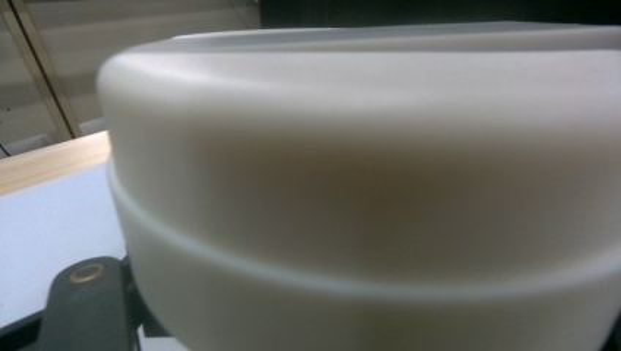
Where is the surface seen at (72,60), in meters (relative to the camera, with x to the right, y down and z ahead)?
(-0.829, -0.401, 1.096)

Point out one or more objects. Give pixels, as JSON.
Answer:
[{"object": "lid", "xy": [365, 183]}]

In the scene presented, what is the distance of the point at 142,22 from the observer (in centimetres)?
118.4

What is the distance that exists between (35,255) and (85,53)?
1236 mm

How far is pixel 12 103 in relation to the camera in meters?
1.026

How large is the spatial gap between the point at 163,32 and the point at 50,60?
1.274 ft

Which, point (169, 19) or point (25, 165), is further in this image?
point (169, 19)

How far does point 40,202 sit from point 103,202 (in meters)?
0.040

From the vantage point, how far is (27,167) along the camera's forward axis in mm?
274

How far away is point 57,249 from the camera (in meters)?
0.174

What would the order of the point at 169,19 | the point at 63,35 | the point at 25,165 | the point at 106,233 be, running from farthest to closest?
the point at 169,19
the point at 63,35
the point at 25,165
the point at 106,233

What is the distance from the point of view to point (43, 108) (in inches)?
43.12

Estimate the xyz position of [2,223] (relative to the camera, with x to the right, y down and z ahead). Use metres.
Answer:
(-0.184, 0.028, 0.189)

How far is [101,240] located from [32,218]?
2.08 inches

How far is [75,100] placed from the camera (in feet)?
3.775

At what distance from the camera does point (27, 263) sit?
166mm

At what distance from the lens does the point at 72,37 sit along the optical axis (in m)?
1.069

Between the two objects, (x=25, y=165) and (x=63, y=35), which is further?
(x=63, y=35)
